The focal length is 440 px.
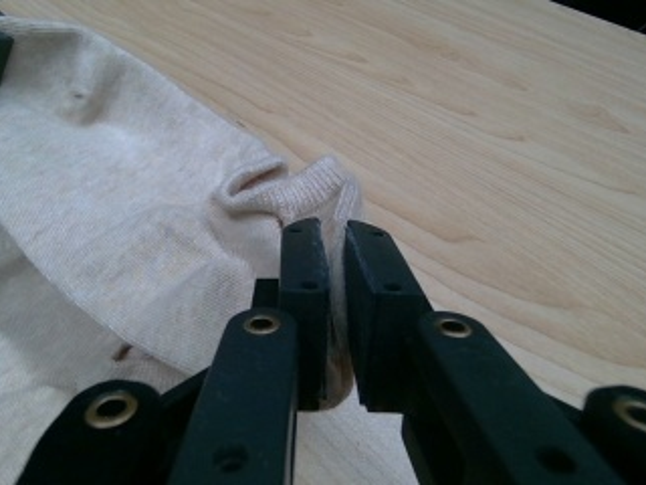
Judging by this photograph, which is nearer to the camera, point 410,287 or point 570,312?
point 410,287

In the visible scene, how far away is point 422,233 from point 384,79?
5.29 inches

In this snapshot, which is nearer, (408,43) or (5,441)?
(5,441)

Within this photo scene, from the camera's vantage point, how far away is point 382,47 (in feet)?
1.061

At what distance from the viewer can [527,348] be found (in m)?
0.175

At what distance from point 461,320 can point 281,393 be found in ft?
0.107

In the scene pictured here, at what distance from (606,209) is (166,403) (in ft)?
0.809

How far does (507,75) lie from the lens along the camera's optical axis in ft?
1.041

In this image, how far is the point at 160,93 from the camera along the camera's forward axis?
0.158 m

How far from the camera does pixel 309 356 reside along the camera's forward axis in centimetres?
7.7

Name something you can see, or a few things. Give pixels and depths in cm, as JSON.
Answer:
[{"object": "sock", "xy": [99, 203], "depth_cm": 12.1}]

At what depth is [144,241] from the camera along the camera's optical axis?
0.108 m

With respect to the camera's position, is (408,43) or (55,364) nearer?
(55,364)

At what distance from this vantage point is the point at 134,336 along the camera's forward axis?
0.094m

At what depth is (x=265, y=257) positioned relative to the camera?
10.4 cm

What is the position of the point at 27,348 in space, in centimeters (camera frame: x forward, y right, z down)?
(14.3, -10.1, 3.6)

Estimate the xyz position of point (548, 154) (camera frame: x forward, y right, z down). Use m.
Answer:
(0.262, 0.130, -0.051)

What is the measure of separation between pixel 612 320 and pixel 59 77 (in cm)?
23.6
